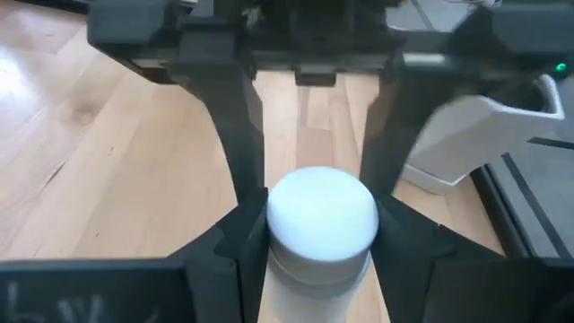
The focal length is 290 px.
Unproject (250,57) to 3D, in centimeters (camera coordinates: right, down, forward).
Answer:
(-1.5, -4.3, 12.1)

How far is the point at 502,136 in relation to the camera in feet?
0.910

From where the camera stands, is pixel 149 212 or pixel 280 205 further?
pixel 149 212

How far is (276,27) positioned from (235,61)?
0.025 m

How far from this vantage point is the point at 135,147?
318 mm

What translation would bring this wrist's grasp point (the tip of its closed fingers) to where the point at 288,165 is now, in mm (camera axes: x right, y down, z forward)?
(-8, -13, 234)

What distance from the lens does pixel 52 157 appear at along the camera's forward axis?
0.291 m

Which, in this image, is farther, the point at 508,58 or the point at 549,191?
the point at 549,191

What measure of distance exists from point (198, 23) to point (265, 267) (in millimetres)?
93

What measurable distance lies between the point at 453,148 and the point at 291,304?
10.68 inches

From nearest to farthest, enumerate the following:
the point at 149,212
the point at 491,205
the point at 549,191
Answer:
1. the point at 149,212
2. the point at 491,205
3. the point at 549,191

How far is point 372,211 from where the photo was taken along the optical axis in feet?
0.306

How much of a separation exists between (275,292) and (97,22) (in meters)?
0.119

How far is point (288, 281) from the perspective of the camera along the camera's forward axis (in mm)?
95

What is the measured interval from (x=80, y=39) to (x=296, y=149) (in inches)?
13.72

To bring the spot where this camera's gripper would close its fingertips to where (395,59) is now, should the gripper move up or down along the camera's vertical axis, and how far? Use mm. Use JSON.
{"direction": "up", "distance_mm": 59}

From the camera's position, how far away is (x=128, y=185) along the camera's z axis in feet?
0.946

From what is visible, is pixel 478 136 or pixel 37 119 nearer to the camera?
pixel 478 136

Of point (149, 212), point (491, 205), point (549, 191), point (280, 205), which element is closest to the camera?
point (280, 205)

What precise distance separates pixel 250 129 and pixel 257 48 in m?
0.035

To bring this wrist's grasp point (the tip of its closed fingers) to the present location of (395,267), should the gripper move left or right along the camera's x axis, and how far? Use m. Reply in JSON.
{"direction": "right", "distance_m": 0.020}

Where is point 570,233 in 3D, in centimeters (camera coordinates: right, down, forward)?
(154.9, 39.4, 157.1)

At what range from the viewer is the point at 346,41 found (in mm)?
120

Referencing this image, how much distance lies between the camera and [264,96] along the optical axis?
412 millimetres

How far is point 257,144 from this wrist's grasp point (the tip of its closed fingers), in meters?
0.038

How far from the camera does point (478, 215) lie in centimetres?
35.0

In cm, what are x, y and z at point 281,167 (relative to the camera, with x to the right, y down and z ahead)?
(-0.5, 0.7, 34.0)
